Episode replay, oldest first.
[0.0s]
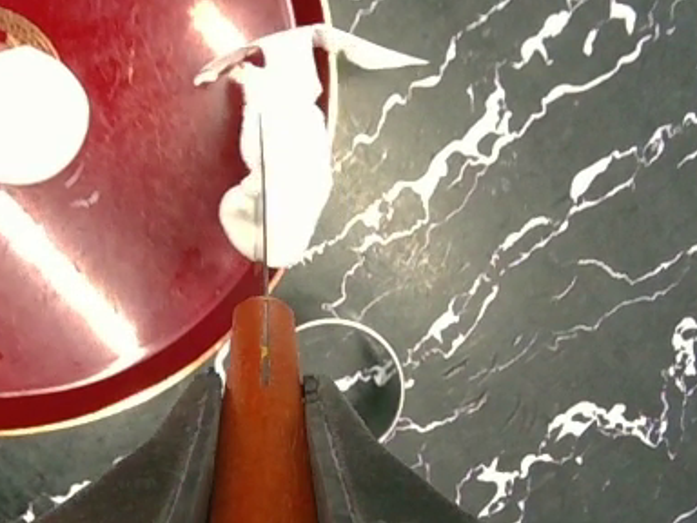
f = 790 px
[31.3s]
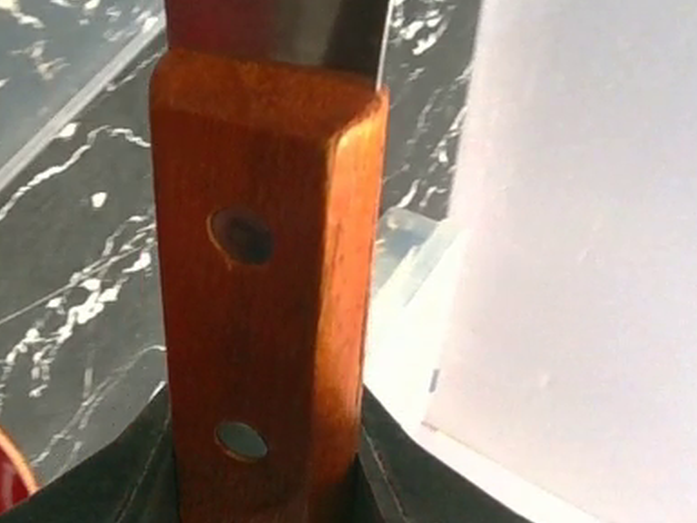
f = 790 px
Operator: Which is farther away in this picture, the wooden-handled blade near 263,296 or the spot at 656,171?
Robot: the spot at 656,171
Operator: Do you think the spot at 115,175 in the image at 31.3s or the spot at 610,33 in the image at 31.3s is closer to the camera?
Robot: the spot at 115,175 in the image at 31.3s
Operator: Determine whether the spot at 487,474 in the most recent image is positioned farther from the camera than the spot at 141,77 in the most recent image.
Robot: yep
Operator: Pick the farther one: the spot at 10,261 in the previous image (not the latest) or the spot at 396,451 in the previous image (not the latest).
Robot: the spot at 396,451 in the previous image (not the latest)
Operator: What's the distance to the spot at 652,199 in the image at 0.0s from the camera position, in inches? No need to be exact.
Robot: 16 inches
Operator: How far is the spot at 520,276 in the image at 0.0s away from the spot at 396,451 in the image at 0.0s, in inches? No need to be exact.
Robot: 4 inches
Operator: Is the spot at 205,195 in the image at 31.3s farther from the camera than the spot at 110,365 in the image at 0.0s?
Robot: nope
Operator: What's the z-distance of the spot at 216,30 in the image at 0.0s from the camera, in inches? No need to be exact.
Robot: 14 inches
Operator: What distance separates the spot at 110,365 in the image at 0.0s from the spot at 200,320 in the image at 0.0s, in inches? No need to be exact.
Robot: 2 inches
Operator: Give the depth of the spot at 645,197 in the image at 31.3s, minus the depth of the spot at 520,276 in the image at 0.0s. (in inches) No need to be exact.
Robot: 4 inches
